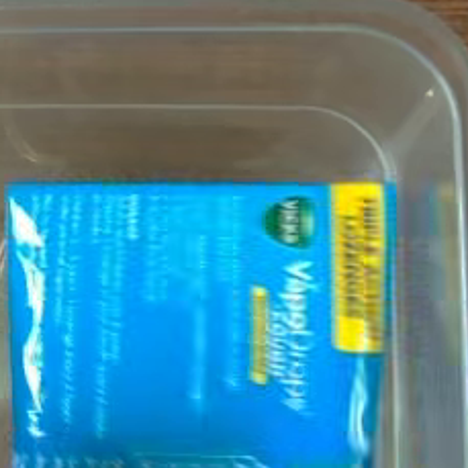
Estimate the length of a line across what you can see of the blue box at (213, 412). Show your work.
Actual span ≈ 7.4 cm
Edge pixels: (12, 408), (382, 417)
Span in the image = √((382 − 12)² + (417 − 408)²) = 370 px
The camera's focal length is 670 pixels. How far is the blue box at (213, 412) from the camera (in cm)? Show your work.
Distance from the camera = focal length × actual span ÷ span in the image = 670 × 7.4 ÷ 370 = 13.4 cm
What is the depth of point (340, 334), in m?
0.131
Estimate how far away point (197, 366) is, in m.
0.133
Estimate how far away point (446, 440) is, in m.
0.201
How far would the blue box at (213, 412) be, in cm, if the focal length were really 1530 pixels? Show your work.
Distance from the camera = focal length × actual span ÷ span in the image = 1530 × 7.4 ÷ 370 = 30.6 cm
